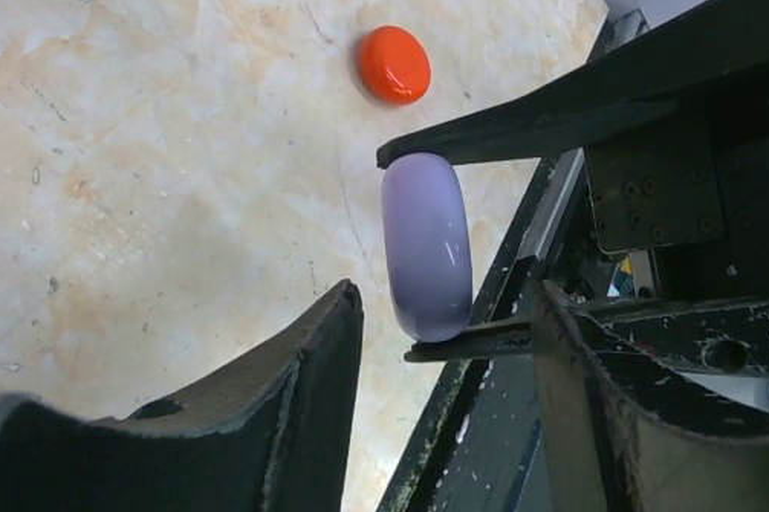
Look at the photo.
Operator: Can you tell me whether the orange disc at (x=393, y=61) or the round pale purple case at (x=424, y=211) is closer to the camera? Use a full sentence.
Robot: Of the round pale purple case at (x=424, y=211) and the orange disc at (x=393, y=61), the one nearer the lens is the round pale purple case.
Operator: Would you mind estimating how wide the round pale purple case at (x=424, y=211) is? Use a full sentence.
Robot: The width across the round pale purple case at (x=424, y=211) works out to 2.0 cm.
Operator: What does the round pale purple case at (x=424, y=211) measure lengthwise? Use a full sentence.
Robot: Measured along its longest side, the round pale purple case at (x=424, y=211) is about 4.6 cm.
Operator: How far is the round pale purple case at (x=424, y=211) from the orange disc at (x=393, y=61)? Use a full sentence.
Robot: distance from the round pale purple case at (x=424, y=211) to the orange disc at (x=393, y=61) is roughly 23.7 cm
